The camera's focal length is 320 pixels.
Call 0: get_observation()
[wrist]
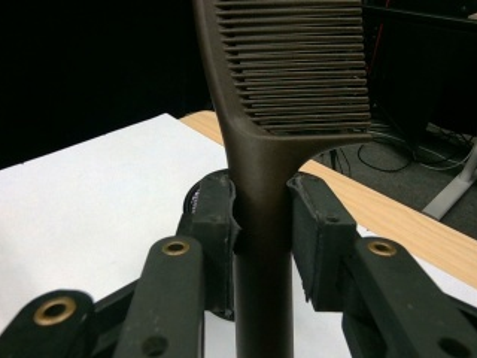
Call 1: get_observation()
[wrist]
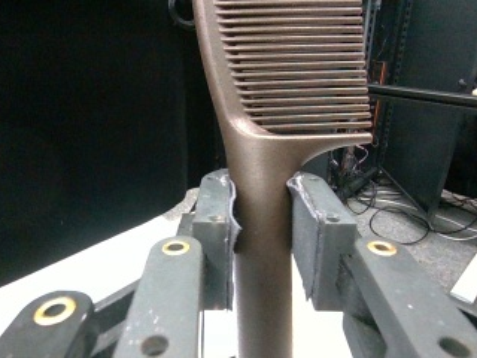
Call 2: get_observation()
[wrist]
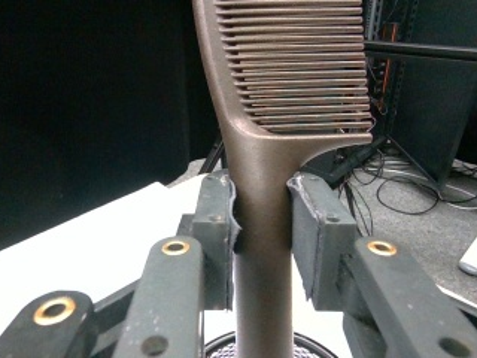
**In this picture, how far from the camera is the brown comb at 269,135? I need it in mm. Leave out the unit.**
94

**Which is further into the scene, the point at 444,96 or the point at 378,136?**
point at 378,136

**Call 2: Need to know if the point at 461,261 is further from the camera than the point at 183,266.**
Yes.

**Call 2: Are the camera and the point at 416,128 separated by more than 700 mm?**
Yes.

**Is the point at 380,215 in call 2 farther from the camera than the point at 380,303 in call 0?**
Yes.

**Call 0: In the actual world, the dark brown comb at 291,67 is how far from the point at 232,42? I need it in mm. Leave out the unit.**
19

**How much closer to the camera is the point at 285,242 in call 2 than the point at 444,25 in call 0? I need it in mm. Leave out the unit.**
712

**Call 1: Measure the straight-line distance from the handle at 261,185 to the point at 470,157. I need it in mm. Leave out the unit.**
1775

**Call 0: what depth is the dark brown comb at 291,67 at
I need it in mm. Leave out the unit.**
96

